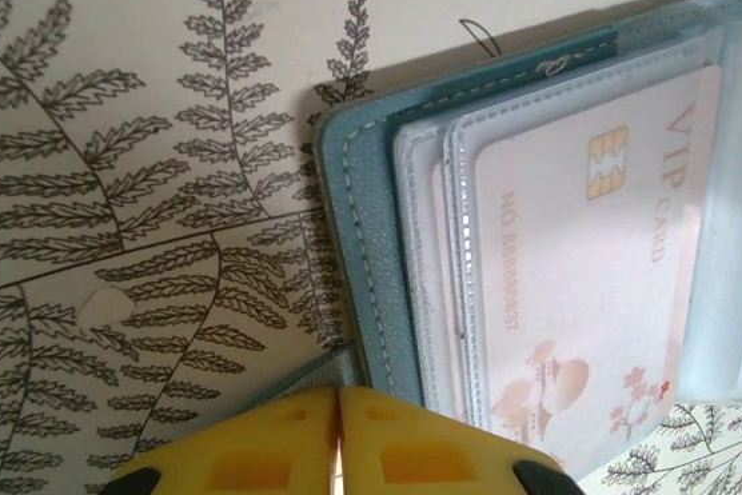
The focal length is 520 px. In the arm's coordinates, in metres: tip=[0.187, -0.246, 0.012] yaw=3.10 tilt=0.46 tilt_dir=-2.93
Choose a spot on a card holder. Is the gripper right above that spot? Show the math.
Card holder: at (355, 143)
Going straight down, the gripper lands at: (332, 403)
Gap right in the image ≈ 0.001 m
Gap up in the image ≈ 0.049 m
Image right, in the arm's axes = (cos(yaw), sin(yaw)) = (cos(3.10), sin(3.10)) = (-0.999, 0.042)
Image up, in the arm's axes = (-sin(yaw), cos(yaw)) = (-0.042, -0.999)
Move = gap right * image right + gap up * image up = 0.001 * (-0.999, 0.042) + 0.049 * (-0.042, -0.999) = (-0.003, -0.049) m
Goal = tip + move = (0.187, -0.246) + (-0.003, -0.049) = (0.184, -0.295) m
Distance to move = sqrt((-0.003)^2 + (-0.049)^2) = 0.049 m
Lined up (within 0.02 m)? 0.049 >= 0.02, so no
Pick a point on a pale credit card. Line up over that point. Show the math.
Pale credit card: at (590, 198)
Going straight down, the gripper lands at: (332, 403)
Gap right in the image ≈ 0.044 m
Gap up in the image ≈ 0.036 m
Image right, in the arm's axes = (cos(yaw), sin(yaw)) = (cos(3.10), sin(3.10)) = (-0.999, 0.042)
Image up, in the arm's axes = (-sin(yaw), cos(yaw)) = (-0.042, -0.999)
Move = gap right * image right + gap up * image up = 0.044 * (-0.999, 0.042) + 0.036 * (-0.042, -0.999) = (-0.045, -0.034) m
Goal = tip + move = (0.187, -0.246) + (-0.045, -0.034) = (0.142, -0.280) m
Distance to move = sqrt((-0.045)^2 + (-0.034)^2) = 0.056 m
Already lined up (within 0.02 m)? 0.056 >= 0.02, so no
